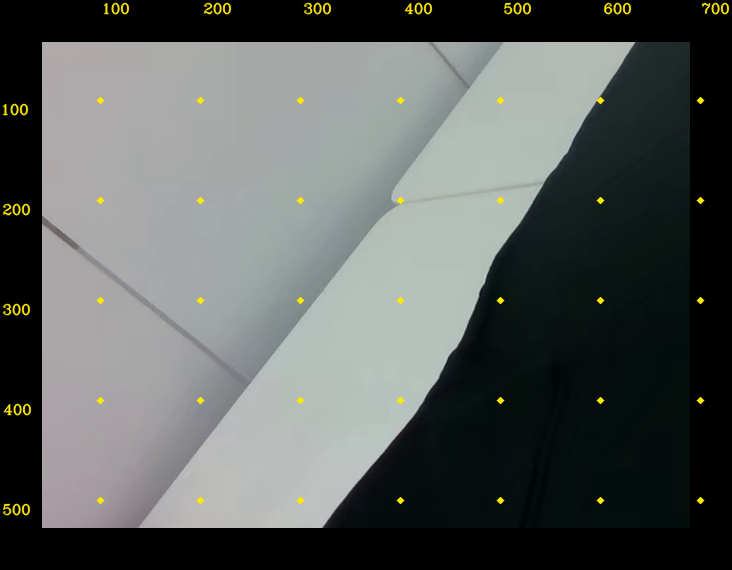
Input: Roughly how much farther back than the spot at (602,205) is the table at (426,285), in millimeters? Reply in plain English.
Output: The table at (426,285) sits 110 millimeters further back.
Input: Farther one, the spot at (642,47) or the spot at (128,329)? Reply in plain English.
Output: The spot at (128,329).
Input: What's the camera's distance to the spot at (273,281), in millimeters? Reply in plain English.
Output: Approximately 825 millimeters.
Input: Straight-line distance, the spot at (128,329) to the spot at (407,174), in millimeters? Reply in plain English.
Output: Best guess: 301 millimeters.
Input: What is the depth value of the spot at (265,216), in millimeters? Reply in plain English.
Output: Somewhere near 816 millimeters.
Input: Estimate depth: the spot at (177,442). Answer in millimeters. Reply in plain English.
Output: Looks like 795 millimeters.
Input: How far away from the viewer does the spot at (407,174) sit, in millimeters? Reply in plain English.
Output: It's 828 millimeters away.
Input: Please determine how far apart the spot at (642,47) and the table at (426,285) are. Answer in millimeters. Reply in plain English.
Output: 248 millimeters or so.
